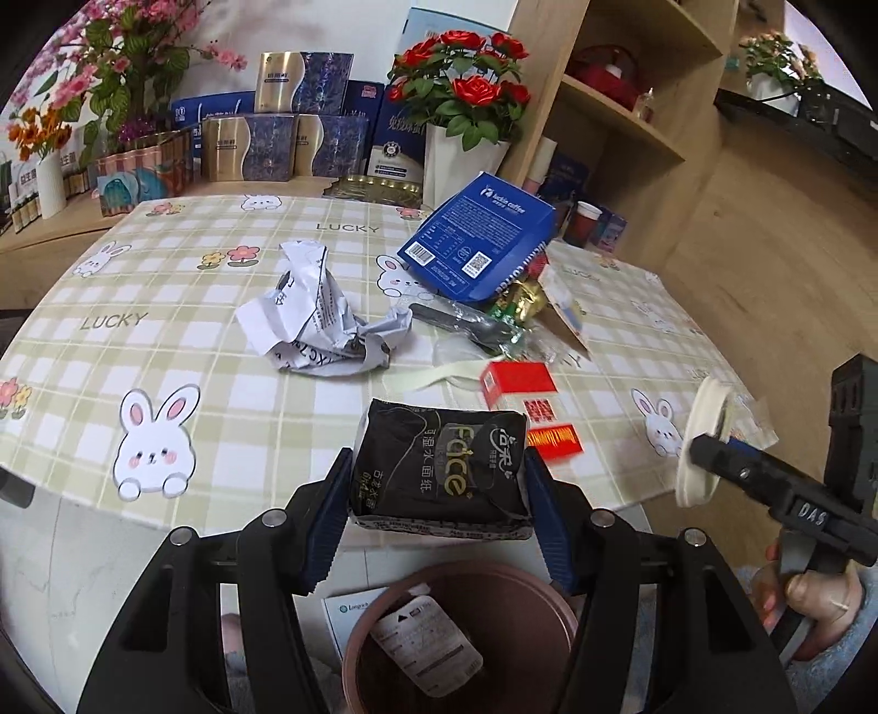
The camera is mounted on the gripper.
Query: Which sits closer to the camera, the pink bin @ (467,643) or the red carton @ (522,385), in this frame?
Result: Pretty sure it's the red carton.
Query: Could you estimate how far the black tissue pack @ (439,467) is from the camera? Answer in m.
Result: Roughly 0.108 meters.
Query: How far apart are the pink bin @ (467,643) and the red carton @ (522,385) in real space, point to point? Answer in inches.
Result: Somewhere around 16.4 inches.
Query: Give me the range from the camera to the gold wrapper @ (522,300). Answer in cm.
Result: Looks like 32.8 centimeters.
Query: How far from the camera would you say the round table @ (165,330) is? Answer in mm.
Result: The round table @ (165,330) sits about 236 millimeters away.
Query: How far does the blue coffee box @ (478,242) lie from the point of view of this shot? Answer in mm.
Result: Its depth is about 343 millimeters.
